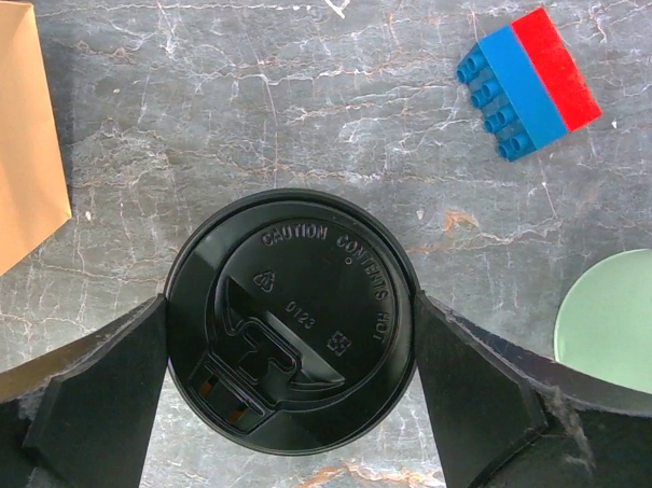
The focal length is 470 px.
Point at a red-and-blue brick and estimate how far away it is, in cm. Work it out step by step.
Pixel: (529, 83)
Edges: (494, 31), (555, 141)
Span in the image = √((555 − 494)² + (141 − 31)²) = 126 px
Physical span ≈ 6.4 cm
Distance from the camera = focal length × physical span ÷ span in the image = 470 × 6.4 ÷ 126 = 23.9 cm
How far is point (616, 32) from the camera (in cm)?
26.6
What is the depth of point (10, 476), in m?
0.06
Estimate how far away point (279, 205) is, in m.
0.14
